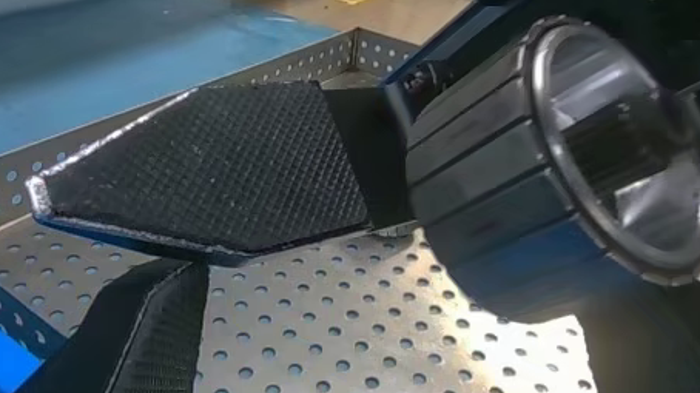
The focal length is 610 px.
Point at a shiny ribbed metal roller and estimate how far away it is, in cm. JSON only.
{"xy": [557, 178], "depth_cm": 6.4}
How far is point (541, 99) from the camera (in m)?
0.07
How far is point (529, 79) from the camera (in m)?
0.07
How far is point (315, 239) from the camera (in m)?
0.09
